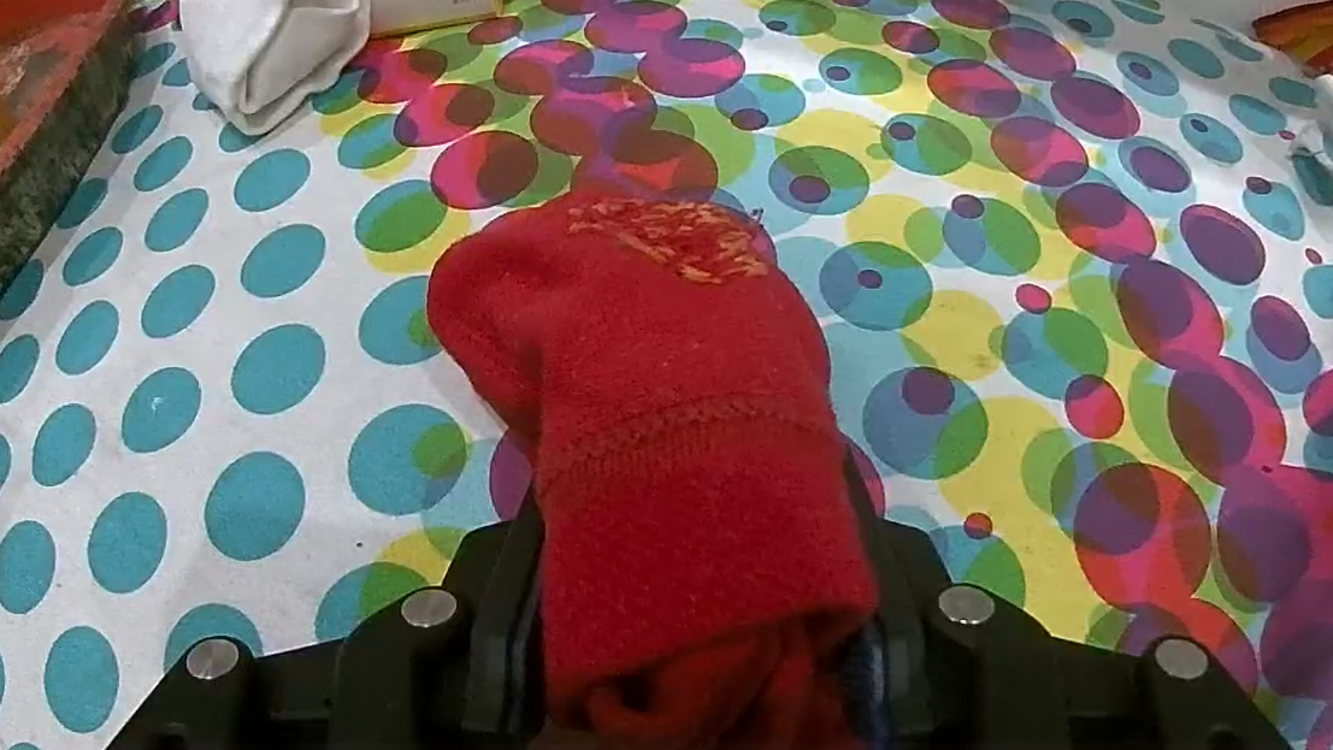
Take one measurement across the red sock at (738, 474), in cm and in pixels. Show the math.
Real size ≈ 3.8 cm
Edge pixels: (546, 535), (842, 442)
Apparent size = √((842 − 546)² + (535 − 442)²) = 310 px
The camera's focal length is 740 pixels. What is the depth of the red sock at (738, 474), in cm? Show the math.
Depth = focal length × real size ÷ apparent size = 740 × 3.8 ÷ 310 = 9.1 cm
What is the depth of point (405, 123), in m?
0.201
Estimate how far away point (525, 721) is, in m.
0.068
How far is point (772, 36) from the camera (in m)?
0.221
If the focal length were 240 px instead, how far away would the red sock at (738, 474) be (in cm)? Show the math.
Depth = focal length × real size ÷ apparent size = 240 × 3.8 ÷ 310 = 2.9 cm
